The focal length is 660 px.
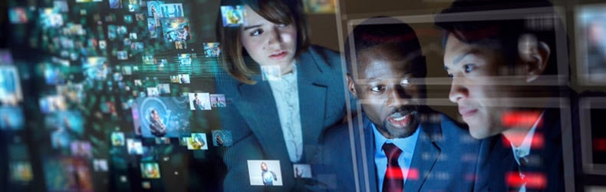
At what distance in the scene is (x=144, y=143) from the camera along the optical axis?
128 centimetres

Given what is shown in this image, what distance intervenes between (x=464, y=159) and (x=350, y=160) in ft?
0.64

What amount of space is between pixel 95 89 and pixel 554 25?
86cm

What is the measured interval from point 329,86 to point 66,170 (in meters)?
0.65

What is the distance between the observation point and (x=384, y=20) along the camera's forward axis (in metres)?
1.03

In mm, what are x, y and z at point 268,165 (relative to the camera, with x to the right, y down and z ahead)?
(-63, 124, 1179)

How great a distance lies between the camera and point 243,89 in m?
1.16

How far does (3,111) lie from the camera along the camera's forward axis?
144cm

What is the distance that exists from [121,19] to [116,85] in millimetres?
133

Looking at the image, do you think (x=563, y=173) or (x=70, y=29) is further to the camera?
(x=70, y=29)

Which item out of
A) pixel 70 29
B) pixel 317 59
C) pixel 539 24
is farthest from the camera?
pixel 70 29

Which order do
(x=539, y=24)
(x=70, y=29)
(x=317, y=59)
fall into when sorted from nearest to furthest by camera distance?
1. (x=539, y=24)
2. (x=317, y=59)
3. (x=70, y=29)

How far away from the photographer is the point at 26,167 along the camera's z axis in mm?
1446

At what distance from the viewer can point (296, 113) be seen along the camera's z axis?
1.14 meters

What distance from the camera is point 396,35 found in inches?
40.6

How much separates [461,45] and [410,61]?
8 centimetres

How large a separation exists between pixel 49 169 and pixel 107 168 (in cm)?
16

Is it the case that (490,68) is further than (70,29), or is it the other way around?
(70,29)

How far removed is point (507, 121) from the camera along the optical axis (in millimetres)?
982

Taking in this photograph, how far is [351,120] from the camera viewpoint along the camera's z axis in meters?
1.10

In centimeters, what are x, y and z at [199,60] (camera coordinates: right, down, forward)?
(-19, -6, 118)

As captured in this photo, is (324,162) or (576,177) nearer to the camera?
(576,177)

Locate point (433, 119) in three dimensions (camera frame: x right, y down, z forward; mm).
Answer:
(205, 37, 1034)
